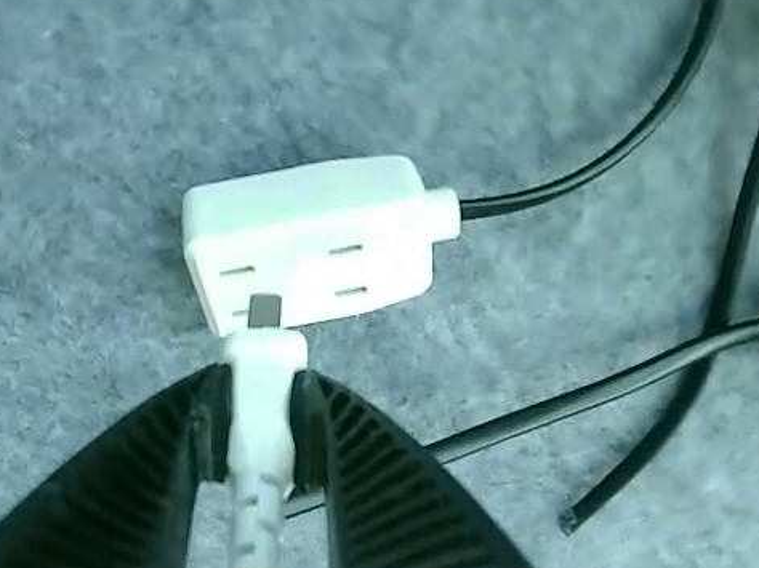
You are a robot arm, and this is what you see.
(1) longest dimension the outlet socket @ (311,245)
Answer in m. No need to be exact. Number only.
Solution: 0.06
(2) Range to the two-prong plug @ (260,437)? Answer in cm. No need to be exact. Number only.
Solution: 12
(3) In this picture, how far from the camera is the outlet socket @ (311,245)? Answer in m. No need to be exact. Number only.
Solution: 0.14
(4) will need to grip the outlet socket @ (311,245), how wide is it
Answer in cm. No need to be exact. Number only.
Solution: 3
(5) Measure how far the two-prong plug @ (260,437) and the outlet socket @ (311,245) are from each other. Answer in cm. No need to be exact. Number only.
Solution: 4
